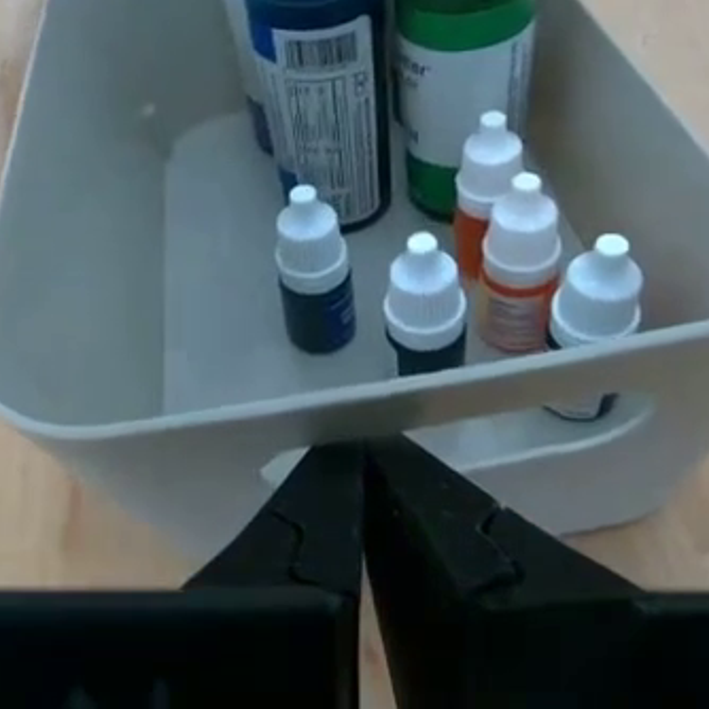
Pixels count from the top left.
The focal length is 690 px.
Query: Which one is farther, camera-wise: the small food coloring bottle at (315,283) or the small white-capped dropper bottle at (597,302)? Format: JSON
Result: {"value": "small food coloring bottle"}
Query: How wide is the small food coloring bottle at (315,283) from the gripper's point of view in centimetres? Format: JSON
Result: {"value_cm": 1.7}
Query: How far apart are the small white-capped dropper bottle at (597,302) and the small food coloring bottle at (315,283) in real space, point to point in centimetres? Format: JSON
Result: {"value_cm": 6.4}
